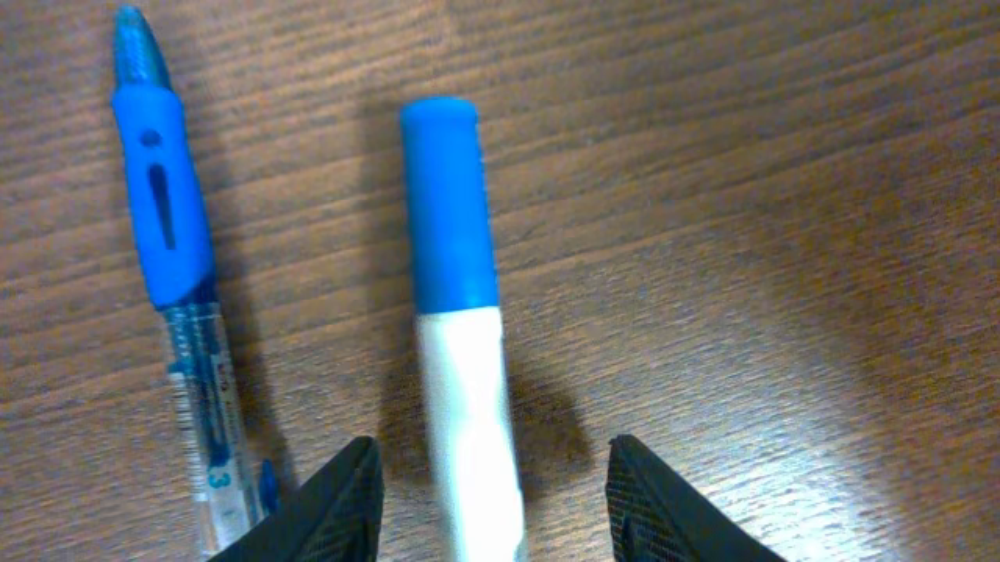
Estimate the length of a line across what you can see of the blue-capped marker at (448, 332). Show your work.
Physical size ≈ 1.5 cm
Edges: (418, 336), (500, 326)
Size in pixels = √((500 − 418)² + (336 − 326)²) = 83 px
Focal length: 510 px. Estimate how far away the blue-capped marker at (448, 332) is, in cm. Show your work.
Distance = focal length × physical size / size in pixels = 510 × 1.5 / 83 = 9.2 cm
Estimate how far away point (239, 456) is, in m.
0.094
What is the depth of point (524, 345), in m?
0.105
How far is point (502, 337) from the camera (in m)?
0.105
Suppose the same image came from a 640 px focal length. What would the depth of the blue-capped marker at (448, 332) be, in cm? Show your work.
Distance = focal length × physical size / size in pixels = 640 × 1.5 / 83 = 11.6 cm
